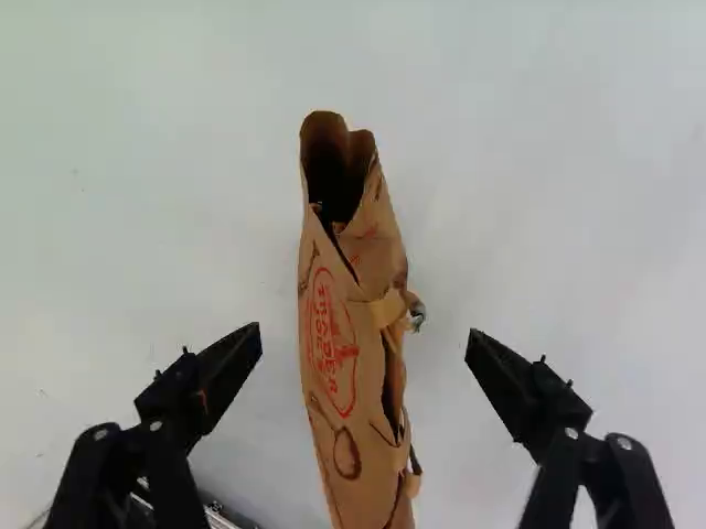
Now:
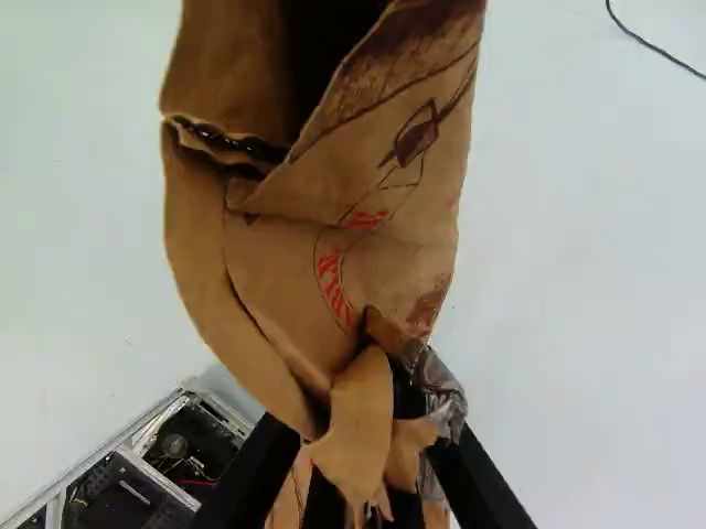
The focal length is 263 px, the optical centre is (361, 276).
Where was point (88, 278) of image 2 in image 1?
out of view
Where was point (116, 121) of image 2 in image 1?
out of view
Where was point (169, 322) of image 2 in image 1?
[87, 365]
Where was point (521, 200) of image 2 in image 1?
[587, 163]
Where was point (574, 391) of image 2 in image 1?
[647, 432]
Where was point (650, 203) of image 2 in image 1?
out of view
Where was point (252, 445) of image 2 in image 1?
on the gripper
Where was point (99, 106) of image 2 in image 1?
out of view
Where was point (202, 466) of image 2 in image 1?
out of view
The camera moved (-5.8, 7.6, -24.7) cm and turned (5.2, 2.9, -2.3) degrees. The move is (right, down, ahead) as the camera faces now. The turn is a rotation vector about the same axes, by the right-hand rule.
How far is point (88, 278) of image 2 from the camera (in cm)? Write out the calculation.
In image 1: out of view, so can't triangulate
Depth ≈ 70.0 cm
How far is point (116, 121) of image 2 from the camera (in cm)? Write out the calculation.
In image 1: out of view, so can't triangulate
Depth ≈ 70.1 cm
